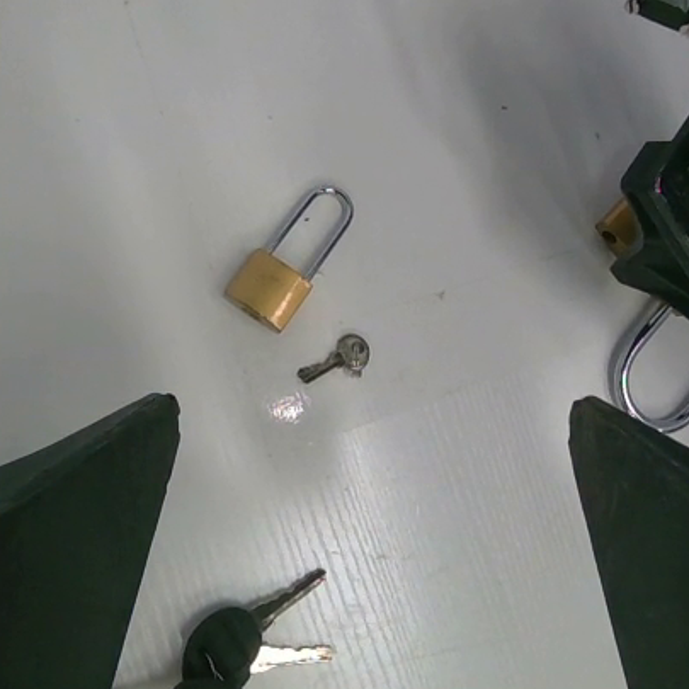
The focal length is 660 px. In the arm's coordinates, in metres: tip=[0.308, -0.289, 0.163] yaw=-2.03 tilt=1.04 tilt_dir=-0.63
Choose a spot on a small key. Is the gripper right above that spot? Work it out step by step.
Small key: at (351, 354)
Going straight down, the gripper lands at: (275, 416)
Gap right in the image ~ 0.033 m
Gap up in the image ~ 0.028 m
Image right, in the arm's axes = (cos(yaw), sin(yaw)) = (cos(-2.03), sin(-2.03)) = (-0.443, -0.896)
Image up, in the arm's axes = (-sin(yaw), cos(yaw)) = (0.896, -0.443)
Move = gap right * image right + gap up * image up = 0.033 * (-0.443, -0.896) + 0.028 * (0.896, -0.443) = (0.010, -0.042) m
New position = tip + move = (0.308, -0.289) + (0.010, -0.042) = (0.318, -0.331) m
Distance to move = sqrt(0.010**2 + (-0.042)**2) = 0.043 m
Lined up (within 0.02 m)? 0.043 >= 0.02, so no
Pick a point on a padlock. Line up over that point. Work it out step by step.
Padlock: at (267, 286)
Going straight down, the gripper lands at: (275, 416)
Gap right in the image ~ -0.006 m
Gap up in the image ~ 0.056 m
Image right, in the arm's axes = (cos(yaw), sin(yaw)) = (cos(-2.03), sin(-2.03)) = (-0.443, -0.896)
Image up, in the arm's axes = (-sin(yaw), cos(yaw)) = (0.896, -0.443)
Move = gap right * image right + gap up * image up = -0.006 * (-0.443, -0.896) + 0.056 * (0.896, -0.443) = (0.053, -0.019) m
New position = tip + move = (0.308, -0.289) + (0.053, -0.019) = (0.361, -0.308) m
Distance to move = sqrt(0.053**2 + (-0.019)**2) = 0.056 m
Already lined up (within 0.02 m)? 0.056 >= 0.02, so no
